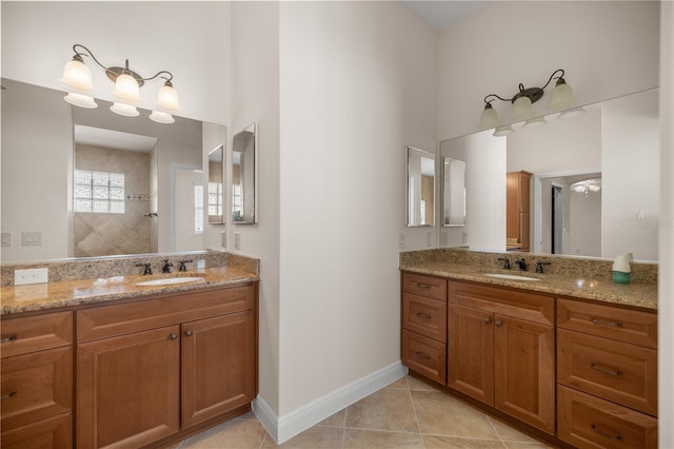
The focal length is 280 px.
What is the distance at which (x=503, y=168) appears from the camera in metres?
2.36

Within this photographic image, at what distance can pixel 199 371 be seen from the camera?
5.45 ft

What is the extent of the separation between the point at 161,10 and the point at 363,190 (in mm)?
1923

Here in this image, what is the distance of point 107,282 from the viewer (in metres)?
1.66

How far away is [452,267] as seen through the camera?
2.38 m

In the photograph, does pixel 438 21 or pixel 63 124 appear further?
pixel 438 21

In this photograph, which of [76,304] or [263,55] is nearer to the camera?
[76,304]

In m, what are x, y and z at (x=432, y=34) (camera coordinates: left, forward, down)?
(-0.92, 2.75, -1.84)

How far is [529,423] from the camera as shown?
1.67m

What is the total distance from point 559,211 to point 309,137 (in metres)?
1.89

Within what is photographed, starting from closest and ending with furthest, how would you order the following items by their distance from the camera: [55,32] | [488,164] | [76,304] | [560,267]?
[76,304] < [55,32] < [560,267] < [488,164]

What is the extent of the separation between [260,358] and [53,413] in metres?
0.98

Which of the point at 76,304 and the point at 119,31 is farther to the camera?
the point at 119,31

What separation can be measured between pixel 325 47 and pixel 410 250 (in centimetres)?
169

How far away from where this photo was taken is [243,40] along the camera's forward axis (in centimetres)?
209

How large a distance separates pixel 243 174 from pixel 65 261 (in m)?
1.16

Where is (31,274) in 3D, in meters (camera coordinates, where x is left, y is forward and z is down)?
(1.71, 1.59, 0.28)

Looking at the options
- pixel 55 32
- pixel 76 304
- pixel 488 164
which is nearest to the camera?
pixel 76 304

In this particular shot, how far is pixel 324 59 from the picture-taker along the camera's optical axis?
6.23 ft

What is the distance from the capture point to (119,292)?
4.64 ft

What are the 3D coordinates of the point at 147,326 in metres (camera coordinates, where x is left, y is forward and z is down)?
(1.00, 1.50, 0.54)

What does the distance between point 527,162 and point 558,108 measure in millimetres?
414

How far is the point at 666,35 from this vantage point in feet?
3.68
